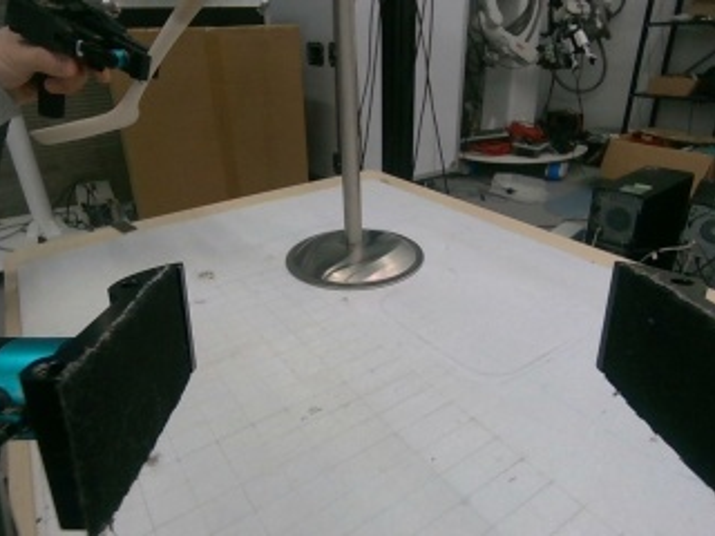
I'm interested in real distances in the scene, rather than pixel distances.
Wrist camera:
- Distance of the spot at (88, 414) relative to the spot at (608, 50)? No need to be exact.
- 408 centimetres
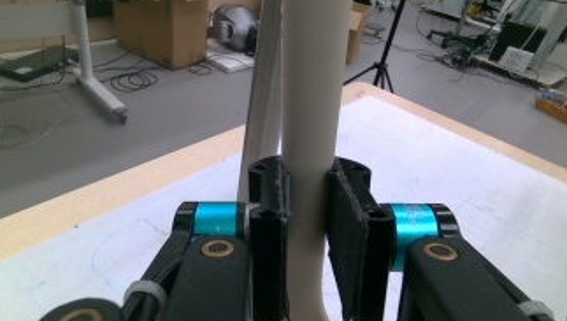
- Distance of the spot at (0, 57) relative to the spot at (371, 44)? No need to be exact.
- 272 centimetres
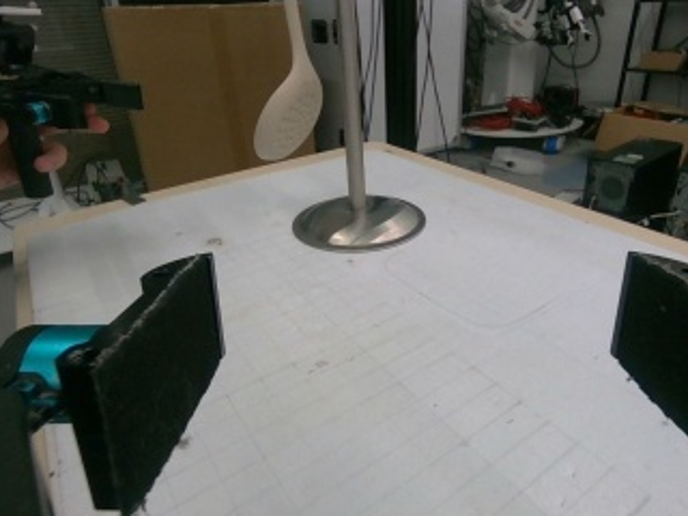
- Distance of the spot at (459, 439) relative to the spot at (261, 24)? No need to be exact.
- 209 centimetres
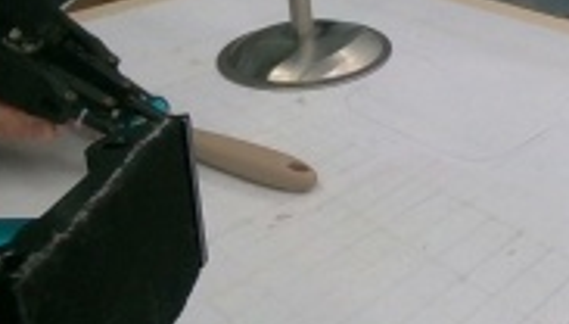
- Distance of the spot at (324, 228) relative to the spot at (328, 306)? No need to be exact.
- 6 centimetres
